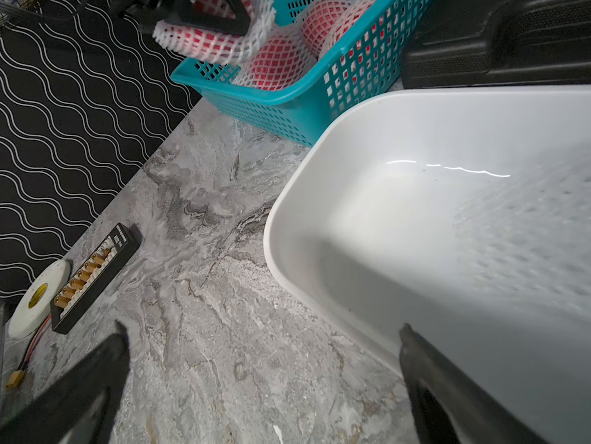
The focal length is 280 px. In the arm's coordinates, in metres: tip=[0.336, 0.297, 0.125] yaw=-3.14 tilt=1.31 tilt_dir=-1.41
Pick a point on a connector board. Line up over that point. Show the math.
Connector board: pixel (94, 276)
Spot straight below the gripper: (360, 413)
Error right in the image ≈ -0.329 m
Error up in the image ≈ 0.164 m
Image right, in the arm's axes = (cos(yaw), sin(yaw)) = (cos(-3.14), sin(-3.14)) = (-1.000, -0.002)
Image up, in the arm's axes = (-sin(yaw), cos(yaw)) = (0.002, -1.000)
Move = error right · image right + error up · image up = -0.329 · (-1.000, -0.002) + 0.164 · (0.002, -1.000) = (0.329, -0.163) m
Target = tip + move = (0.336, 0.297) + (0.329, -0.163) = (0.665, 0.134) m
Distance to move = √(0.329² + (-0.163)²) = 0.367 m
Already lined up (within 0.02 m)? 0.367 ≥ 0.02, so no
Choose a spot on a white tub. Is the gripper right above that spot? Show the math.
White tub: pixel (273, 225)
Spot straight below the gripper: (360, 413)
Error right in the image ≈ -0.023 m
Error up in the image ≈ 0.095 m
Image right, in the arm's axes = (cos(yaw), sin(yaw)) = (cos(-3.14), sin(-3.14)) = (-1.000, -0.002)
Image up, in the arm's axes = (-sin(yaw), cos(yaw)) = (0.002, -1.000)
Move = error right · image right + error up · image up = -0.023 · (-1.000, -0.002) + 0.095 · (0.002, -1.000) = (0.023, -0.095) m
Target = tip + move = (0.336, 0.297) + (0.023, -0.095) = (0.359, 0.202) m
Distance to move = √(0.023² + (-0.095)²) = 0.098 m
Lined up (within 0.02 m)? 0.098 ≥ 0.02, so no
